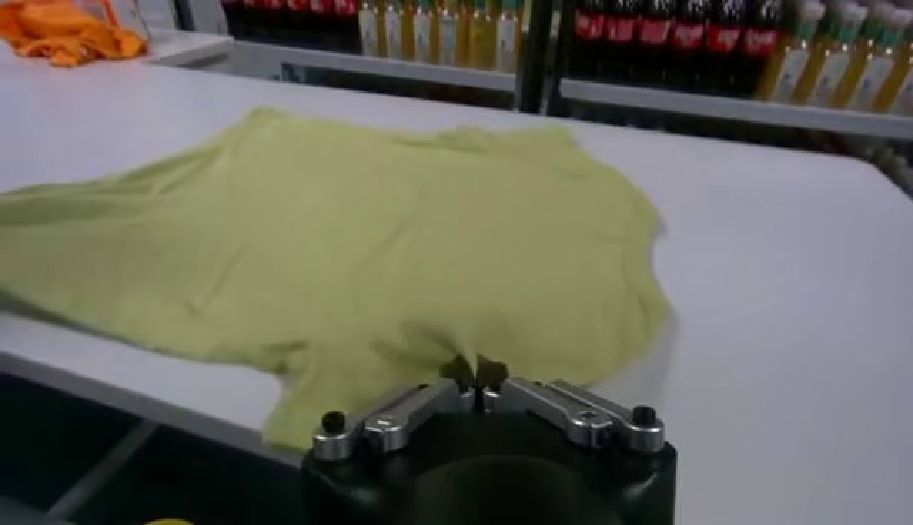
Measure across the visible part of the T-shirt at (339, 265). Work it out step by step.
Actual span ≈ 50.1 cm
Edges: (82, 325), (645, 195)
Span in the image = √((645 - 82)² + (325 - 195)²) = 578 px
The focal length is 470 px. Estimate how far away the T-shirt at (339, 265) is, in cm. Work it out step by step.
Distance from the camera = focal length × actual span / span in the image = 470 × 50.1 / 578 = 40.7 cm
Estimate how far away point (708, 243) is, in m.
0.44
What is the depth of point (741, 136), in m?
1.26
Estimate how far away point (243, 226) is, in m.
0.42
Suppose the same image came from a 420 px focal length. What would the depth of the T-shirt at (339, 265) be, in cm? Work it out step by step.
Distance from the camera = focal length × actual span / span in the image = 420 × 50.1 / 578 = 36.4 cm
